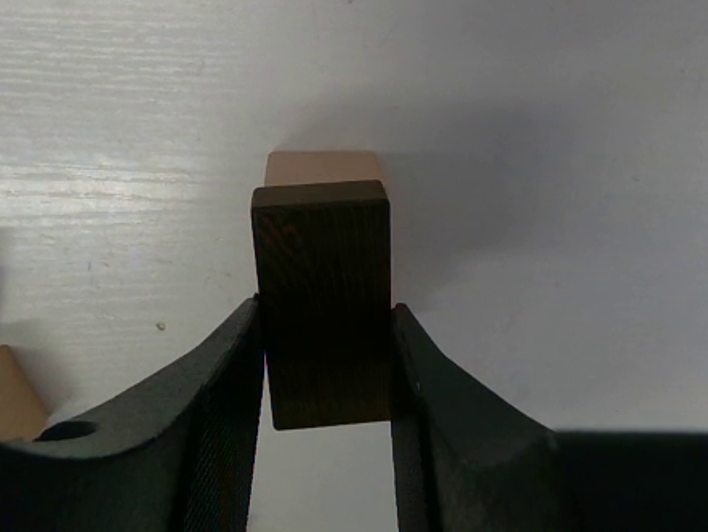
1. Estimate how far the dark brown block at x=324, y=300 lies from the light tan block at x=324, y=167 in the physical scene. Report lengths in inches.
1.5
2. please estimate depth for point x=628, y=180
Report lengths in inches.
7.2
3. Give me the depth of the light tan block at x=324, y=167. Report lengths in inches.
6.4
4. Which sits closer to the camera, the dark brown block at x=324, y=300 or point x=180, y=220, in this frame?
dark brown block at x=324, y=300
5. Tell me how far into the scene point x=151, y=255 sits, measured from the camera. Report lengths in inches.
7.2
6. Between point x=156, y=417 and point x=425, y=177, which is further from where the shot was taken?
point x=425, y=177
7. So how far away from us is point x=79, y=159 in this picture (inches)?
6.7
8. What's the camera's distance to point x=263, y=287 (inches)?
5.5
